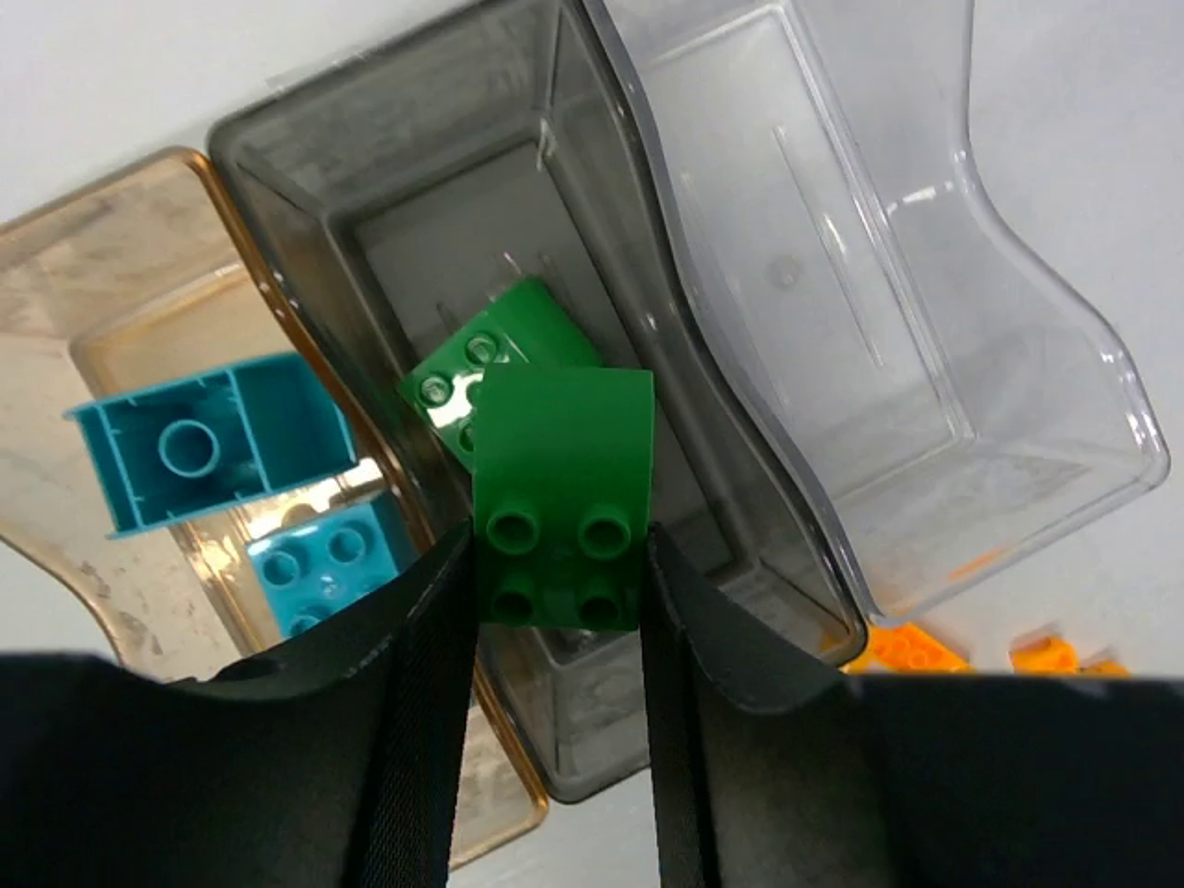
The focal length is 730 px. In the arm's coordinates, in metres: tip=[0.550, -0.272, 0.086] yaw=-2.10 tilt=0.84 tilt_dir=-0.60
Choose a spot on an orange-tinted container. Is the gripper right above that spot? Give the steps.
Orange-tinted container: at (111, 280)
Going straight down, the gripper lands at: (560, 534)
Gap right in the picture ≈ -0.108 m
Gap up in the picture ≈ 0.056 m
Picture right, in the arm's axes = (cos(yaw), sin(yaw)) = (cos(-2.10), sin(-2.10)) = (-0.505, -0.863)
Picture up, in the arm's axes = (-sin(yaw), cos(yaw)) = (0.863, -0.505)
Move = gap right × picture right + gap up × picture up = -0.108 × (-0.505, -0.863) + 0.056 × (0.863, -0.505) = (0.103, 0.065) m
Target = tip + move = (0.550, -0.272) + (0.103, 0.065) = (0.653, -0.207) m
Length of the move = √(0.103² + 0.065²) = 0.122 m
Lined up (within 0.02 m)? 0.122 ≥ 0.02, so no
